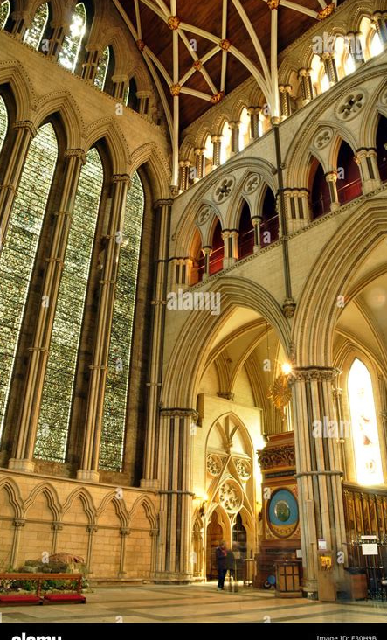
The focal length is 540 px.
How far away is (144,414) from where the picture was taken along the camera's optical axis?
16.3m

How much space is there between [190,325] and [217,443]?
4932 millimetres

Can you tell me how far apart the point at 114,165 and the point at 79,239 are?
320 centimetres

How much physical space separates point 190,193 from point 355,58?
6580mm

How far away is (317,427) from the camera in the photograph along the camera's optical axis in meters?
11.9

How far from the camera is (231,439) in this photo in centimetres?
1934

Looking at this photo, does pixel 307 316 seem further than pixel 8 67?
No

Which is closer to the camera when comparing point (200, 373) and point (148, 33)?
point (200, 373)

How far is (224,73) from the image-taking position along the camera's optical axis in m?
19.0

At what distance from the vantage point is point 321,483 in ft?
37.4

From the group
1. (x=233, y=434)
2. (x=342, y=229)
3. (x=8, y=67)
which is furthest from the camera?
(x=233, y=434)

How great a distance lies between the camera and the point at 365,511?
12.8m

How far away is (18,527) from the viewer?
12.3 meters

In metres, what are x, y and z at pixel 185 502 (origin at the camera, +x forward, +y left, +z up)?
(15.04, 0.22, -5.06)

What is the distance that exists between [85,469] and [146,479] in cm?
206

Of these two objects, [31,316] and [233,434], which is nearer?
[31,316]

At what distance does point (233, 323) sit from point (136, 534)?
7.22 m

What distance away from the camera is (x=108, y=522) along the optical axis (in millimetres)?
14003

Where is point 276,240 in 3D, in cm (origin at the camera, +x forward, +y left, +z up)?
(1456, -222, 212)

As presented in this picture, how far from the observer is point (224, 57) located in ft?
61.0

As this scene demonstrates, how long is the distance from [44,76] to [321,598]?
16004 mm

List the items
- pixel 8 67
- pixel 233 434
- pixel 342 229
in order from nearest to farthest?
pixel 342 229
pixel 8 67
pixel 233 434

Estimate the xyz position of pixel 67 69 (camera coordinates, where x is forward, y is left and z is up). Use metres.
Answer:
(17.61, 4.06, 8.08)
